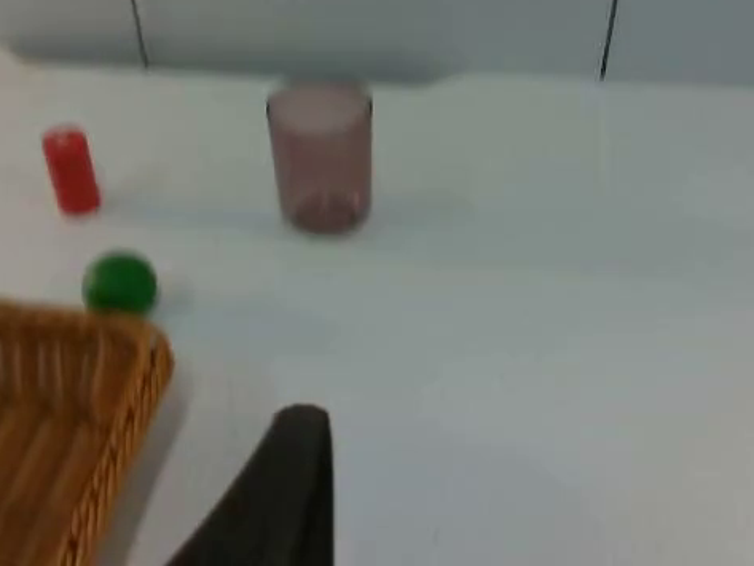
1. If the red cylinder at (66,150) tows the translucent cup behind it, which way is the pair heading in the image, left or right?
left
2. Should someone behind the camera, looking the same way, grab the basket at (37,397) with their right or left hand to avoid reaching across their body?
left
